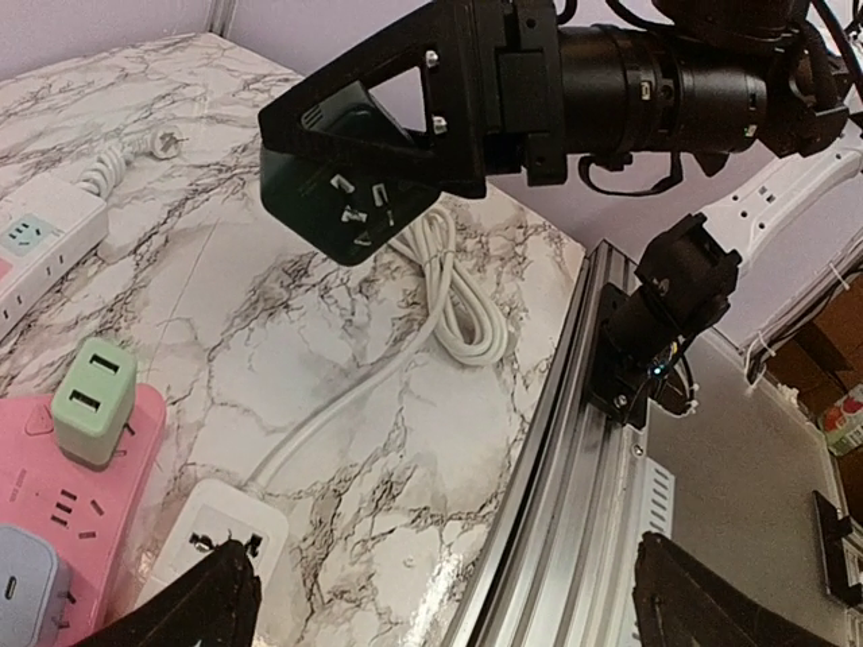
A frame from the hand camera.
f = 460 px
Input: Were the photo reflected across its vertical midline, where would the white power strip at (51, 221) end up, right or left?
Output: right
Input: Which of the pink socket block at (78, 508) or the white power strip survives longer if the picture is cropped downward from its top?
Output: the pink socket block
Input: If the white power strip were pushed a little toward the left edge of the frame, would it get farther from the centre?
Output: yes
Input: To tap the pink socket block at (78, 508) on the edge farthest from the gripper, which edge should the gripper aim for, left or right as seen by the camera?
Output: left
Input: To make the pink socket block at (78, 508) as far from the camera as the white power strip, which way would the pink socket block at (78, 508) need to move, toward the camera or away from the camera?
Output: away from the camera
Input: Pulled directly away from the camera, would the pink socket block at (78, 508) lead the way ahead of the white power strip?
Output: no
